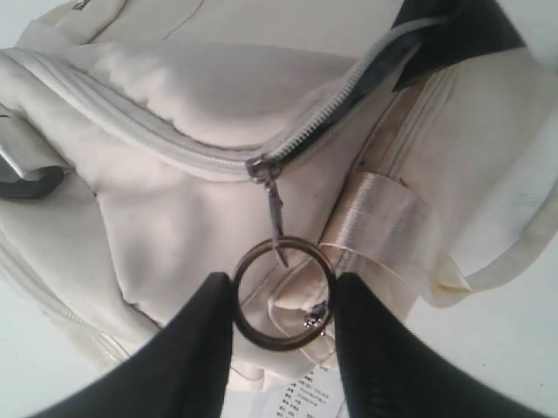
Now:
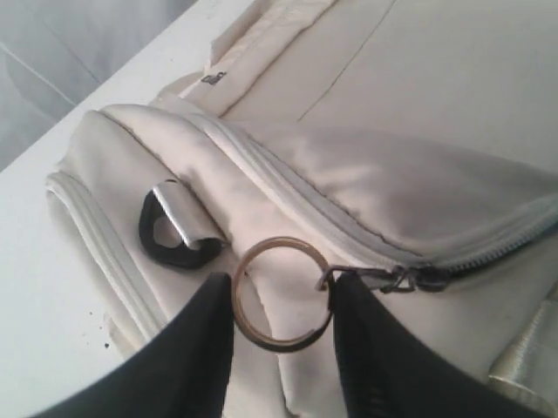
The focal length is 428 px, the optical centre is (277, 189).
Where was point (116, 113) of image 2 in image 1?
out of view
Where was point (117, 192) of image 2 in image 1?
out of view
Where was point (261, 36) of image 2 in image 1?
out of view
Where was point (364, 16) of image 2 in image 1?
out of view
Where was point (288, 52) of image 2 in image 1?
out of view
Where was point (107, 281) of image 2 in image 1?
out of view
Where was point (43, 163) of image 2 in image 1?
out of view
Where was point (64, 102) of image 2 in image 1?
out of view
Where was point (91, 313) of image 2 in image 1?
out of view
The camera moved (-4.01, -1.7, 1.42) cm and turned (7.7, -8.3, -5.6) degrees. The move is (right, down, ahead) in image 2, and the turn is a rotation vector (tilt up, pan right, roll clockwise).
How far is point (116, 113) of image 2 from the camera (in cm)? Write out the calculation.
Match in image 1: out of view, so can't triangulate
Estimated depth ≈ 25.8 cm
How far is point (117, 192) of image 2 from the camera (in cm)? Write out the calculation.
Match in image 1: out of view, so can't triangulate
Estimated depth ≈ 23.0 cm
